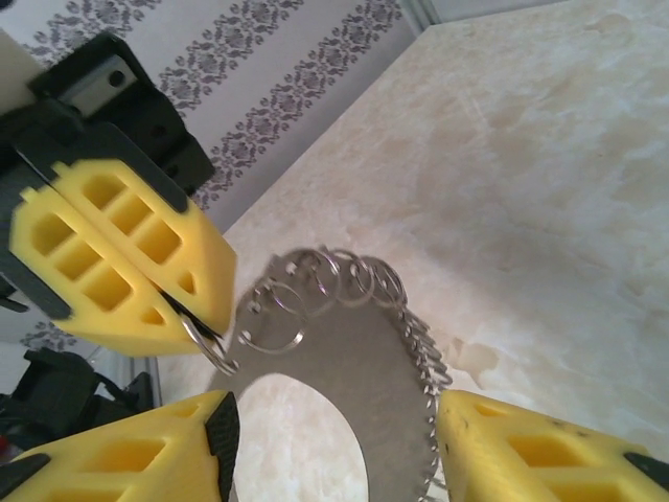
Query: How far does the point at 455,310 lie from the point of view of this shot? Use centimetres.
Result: 32.2 cm.
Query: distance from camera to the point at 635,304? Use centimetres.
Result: 24.5 cm.
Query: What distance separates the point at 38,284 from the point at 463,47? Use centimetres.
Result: 64.3 cm.
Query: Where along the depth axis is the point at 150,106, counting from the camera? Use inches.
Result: 6.2 in.
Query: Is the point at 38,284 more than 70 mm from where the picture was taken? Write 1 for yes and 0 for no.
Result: 1
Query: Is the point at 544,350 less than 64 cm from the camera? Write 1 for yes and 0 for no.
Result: 1
